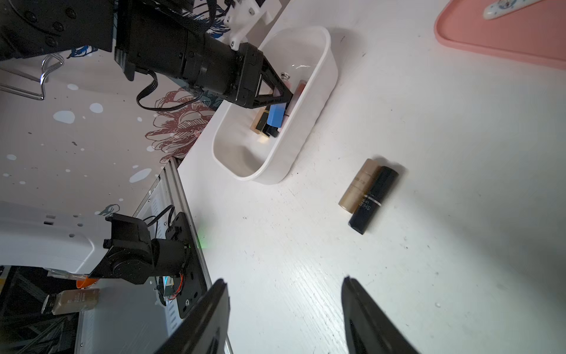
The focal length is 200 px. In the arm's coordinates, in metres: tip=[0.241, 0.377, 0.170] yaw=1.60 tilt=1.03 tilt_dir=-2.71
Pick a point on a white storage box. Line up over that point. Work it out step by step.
White storage box: pixel (256, 159)
Going straight down, the gripper lands at: (366, 281)
Gap right in the picture ≈ -0.170 m
Gap up in the picture ≈ 0.194 m
Picture right, in the arm's axes = (cos(yaw), sin(yaw)) = (cos(1.60), sin(1.60)) = (-0.029, 1.000)
Picture up, in the arm's axes = (-sin(yaw), cos(yaw)) = (-1.000, -0.029)
Move = gap right × picture right + gap up × picture up = -0.170 × (-0.029, 1.000) + 0.194 × (-1.000, -0.029) = (-0.189, -0.176) m
Goal = tip + move = (0.241, 0.377) + (-0.189, -0.176) = (0.052, 0.201) m
Distance to move = √((-0.189)² + (-0.176)²) = 0.258 m
Lined up before the move (within 0.02 m)? 0.258 ≥ 0.02, so no
